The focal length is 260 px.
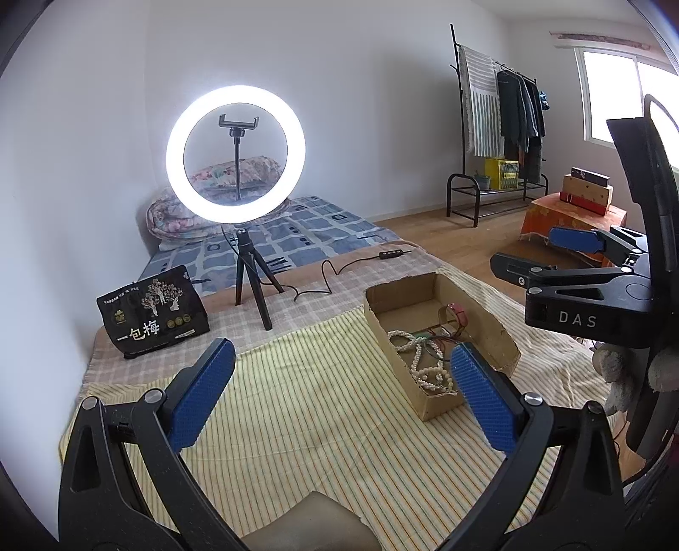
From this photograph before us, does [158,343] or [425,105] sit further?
[425,105]

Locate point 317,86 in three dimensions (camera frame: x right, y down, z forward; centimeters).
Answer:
(-15.7, -122.1, 145.6)

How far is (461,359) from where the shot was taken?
0.094m

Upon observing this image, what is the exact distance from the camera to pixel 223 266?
32.36 inches

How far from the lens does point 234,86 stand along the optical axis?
1.104 ft

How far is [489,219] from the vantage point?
6.358 ft

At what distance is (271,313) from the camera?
1.783 ft

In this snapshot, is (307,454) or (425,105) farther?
(425,105)

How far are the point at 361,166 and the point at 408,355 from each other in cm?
168.1

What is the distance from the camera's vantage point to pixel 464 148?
1720mm

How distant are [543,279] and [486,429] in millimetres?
87

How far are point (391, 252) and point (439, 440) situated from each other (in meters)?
0.545

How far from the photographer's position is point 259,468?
0.242 m

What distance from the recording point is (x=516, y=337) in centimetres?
39.1

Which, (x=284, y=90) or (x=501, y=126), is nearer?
(x=284, y=90)

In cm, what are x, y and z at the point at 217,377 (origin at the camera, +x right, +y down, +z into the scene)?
(-4.7, 4.2, 8.6)

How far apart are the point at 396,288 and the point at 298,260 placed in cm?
39.9
